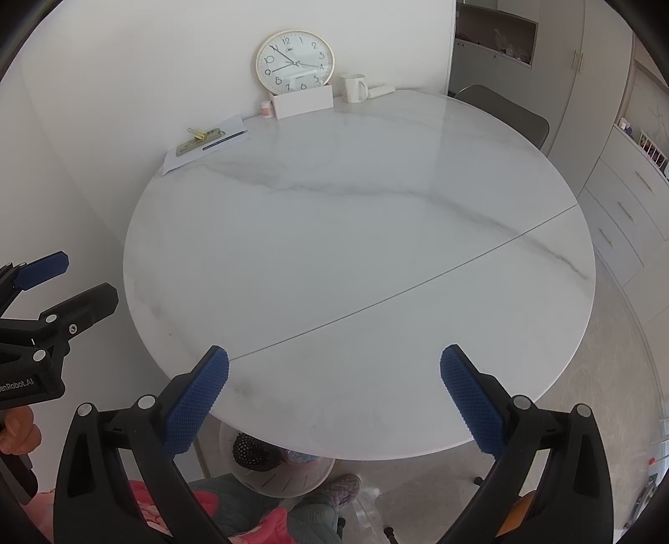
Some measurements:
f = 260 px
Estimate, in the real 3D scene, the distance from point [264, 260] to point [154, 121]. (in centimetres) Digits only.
70.3
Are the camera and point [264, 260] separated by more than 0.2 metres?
Yes.
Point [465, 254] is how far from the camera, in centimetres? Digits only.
37.8
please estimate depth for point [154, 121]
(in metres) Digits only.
0.576
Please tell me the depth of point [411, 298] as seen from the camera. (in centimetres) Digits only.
34.4
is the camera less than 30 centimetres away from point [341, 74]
No.
